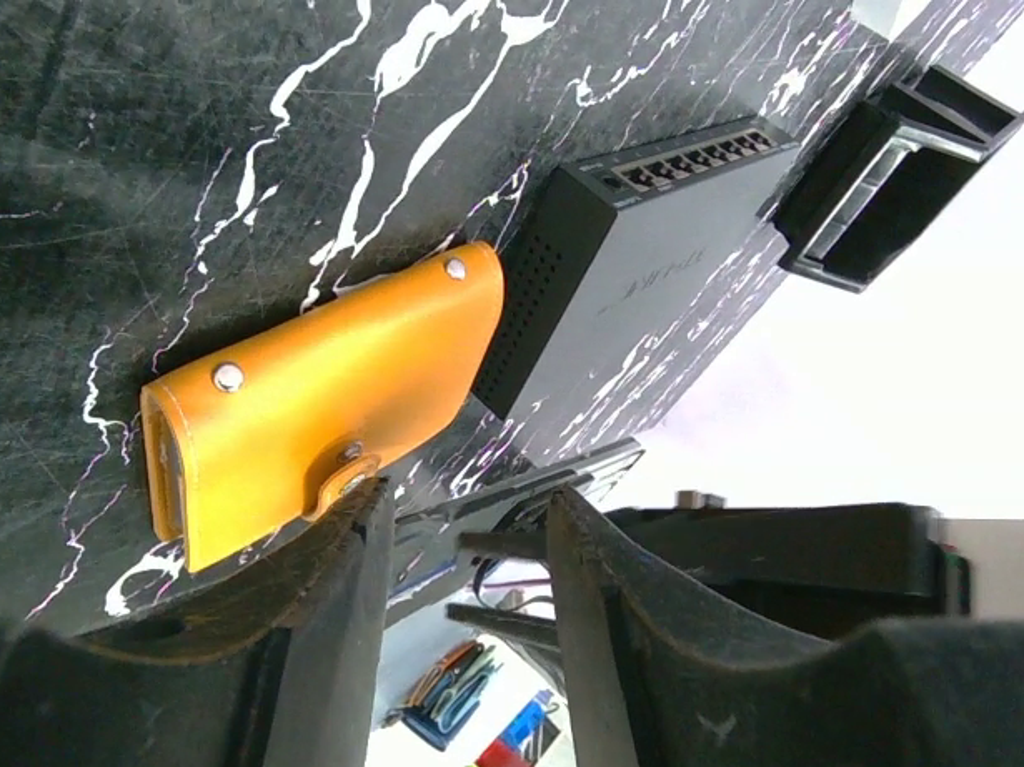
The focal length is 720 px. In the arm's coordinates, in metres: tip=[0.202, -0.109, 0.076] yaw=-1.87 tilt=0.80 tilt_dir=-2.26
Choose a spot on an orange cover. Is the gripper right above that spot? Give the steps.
Orange cover: at (357, 375)
Spot straight below the gripper: (277, 298)
Offset right in the image ≈ 0.006 m
Offset up in the image ≈ -0.025 m
Image right, in the arm's axes = (cos(yaw), sin(yaw)) = (cos(-1.87), sin(-1.87)) = (-0.295, -0.956)
Image up, in the arm's axes = (-sin(yaw), cos(yaw)) = (0.956, -0.295)
Move = offset right * image right + offset up * image up = 0.006 * (-0.295, -0.956) + (-0.025) * (0.956, -0.295) = (-0.026, 0.002) m
New position = tip + move = (0.202, -0.109) + (-0.026, 0.002) = (0.176, -0.107) m
Distance to move = sqrt((-0.026)^2 + 0.002^2) = 0.026 m
Lined up (within 0.02 m)? 0.026 >= 0.02, so no
